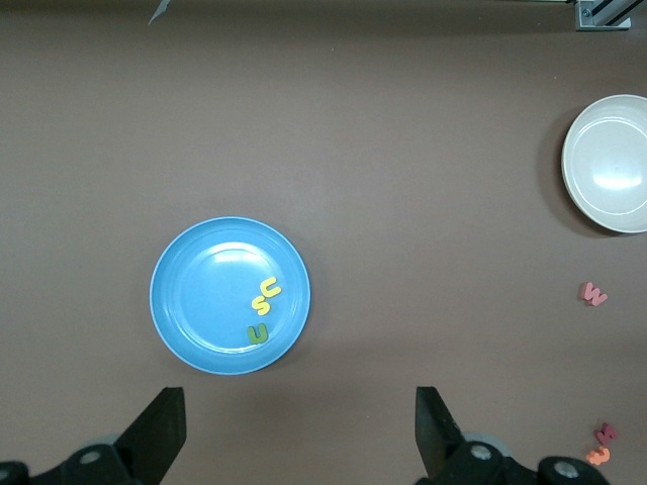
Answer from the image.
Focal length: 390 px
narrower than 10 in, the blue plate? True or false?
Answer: true
